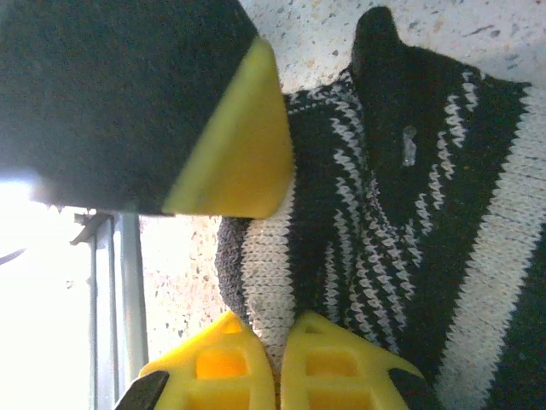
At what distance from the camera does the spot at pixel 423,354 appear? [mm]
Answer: 78 mm
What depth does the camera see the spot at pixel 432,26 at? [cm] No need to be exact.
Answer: 10 cm
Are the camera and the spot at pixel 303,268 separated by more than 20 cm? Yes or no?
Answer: no
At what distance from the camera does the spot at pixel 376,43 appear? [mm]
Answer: 86 mm
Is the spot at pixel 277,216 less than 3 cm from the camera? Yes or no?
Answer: no
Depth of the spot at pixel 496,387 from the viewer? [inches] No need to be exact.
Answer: 3 in
